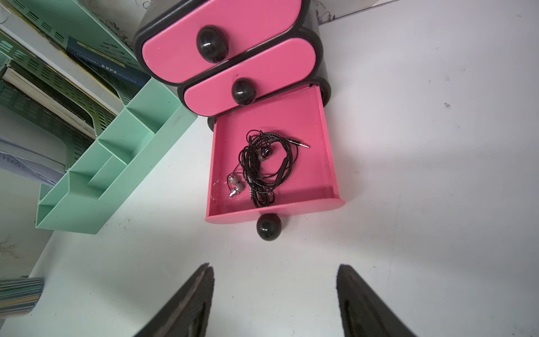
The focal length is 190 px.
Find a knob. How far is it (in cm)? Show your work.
Pixel: (212, 45)
Endpoints: (198, 50), (225, 38)
Apparent size = √((225 - 198)² + (50 - 38)²) = 30 px
True size ≈ 2.8 cm
Depth = focal length × true size / apparent size = 190 × 2.8 / 30 = 17.7 cm
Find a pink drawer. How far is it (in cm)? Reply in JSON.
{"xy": [283, 65], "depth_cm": 21.8}
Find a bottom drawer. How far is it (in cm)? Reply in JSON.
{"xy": [289, 115], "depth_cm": 29.5}
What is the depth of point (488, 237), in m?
0.17
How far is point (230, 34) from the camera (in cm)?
18.8
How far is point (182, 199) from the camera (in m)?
0.34
